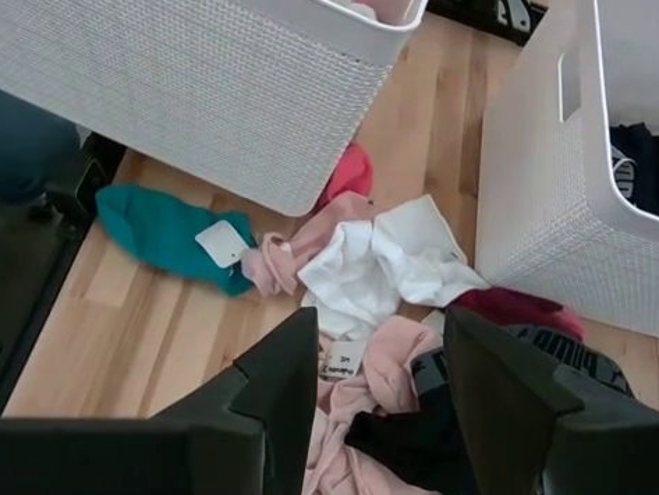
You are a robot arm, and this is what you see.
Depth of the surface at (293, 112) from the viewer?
31.1 cm.

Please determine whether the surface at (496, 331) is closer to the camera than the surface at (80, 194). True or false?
True.

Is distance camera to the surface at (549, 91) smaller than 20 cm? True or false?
False.

